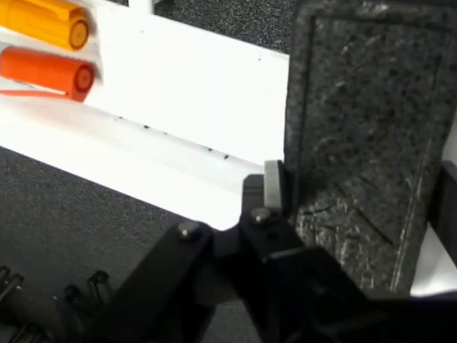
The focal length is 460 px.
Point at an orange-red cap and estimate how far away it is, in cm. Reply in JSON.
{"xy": [52, 71], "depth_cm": 21.0}
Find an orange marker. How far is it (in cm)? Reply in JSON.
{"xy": [17, 5], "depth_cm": 19.5}
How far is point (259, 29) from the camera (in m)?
1.071
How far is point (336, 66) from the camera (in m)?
0.136
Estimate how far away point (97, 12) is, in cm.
19.4
